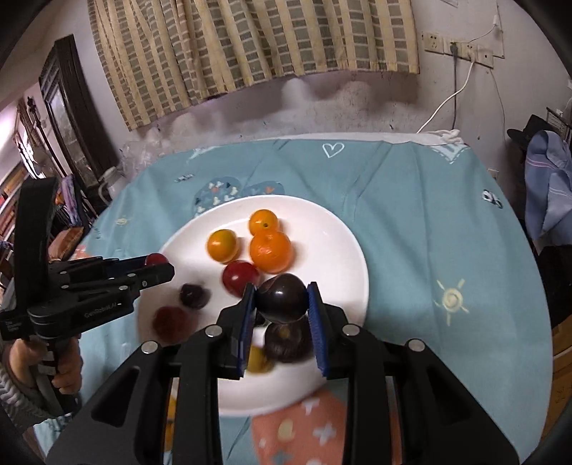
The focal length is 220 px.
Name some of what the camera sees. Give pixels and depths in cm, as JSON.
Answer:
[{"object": "dark purple fruit", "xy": [282, 299], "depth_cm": 11.1}, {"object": "striped curtain", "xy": [250, 47], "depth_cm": 55.4}]

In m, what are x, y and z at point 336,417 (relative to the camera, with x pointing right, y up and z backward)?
(0.043, -0.147, -0.127)

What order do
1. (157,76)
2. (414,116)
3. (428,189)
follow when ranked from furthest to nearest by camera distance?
(157,76)
(414,116)
(428,189)

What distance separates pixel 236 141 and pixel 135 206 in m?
0.724

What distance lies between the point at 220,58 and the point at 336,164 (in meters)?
0.613

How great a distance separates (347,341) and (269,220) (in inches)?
7.56

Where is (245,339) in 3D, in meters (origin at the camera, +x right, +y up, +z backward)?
(-0.014, -0.039, -0.074)

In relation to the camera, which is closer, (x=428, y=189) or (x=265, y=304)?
(x=265, y=304)

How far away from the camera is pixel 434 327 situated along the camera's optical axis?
0.149 metres

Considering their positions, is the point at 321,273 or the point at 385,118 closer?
the point at 321,273

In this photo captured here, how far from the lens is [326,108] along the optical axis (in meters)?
0.801

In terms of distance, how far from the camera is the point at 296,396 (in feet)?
0.412

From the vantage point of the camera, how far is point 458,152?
27.8 cm

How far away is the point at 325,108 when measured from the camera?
80.4 cm

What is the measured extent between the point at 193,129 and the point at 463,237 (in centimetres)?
120.1

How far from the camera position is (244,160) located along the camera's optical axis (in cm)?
42.0

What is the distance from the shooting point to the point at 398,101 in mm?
675

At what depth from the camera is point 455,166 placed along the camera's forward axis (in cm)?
26.3
